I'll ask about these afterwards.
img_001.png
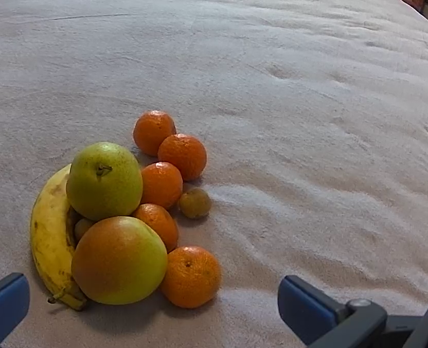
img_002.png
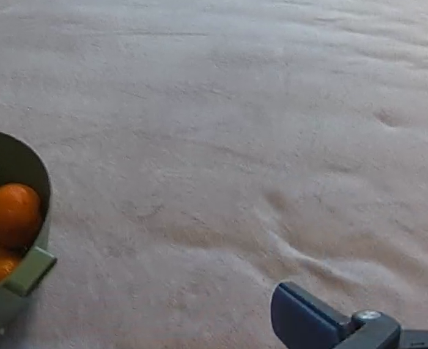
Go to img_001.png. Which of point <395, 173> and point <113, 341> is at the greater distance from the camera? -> point <395, 173>
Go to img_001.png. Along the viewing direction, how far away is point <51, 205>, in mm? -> about 297mm
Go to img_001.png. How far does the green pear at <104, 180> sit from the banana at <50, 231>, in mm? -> about 64mm
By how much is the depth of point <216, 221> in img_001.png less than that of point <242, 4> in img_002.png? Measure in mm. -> 537mm
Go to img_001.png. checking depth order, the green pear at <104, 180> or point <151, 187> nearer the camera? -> the green pear at <104, 180>
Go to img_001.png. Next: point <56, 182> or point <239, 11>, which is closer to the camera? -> point <56, 182>
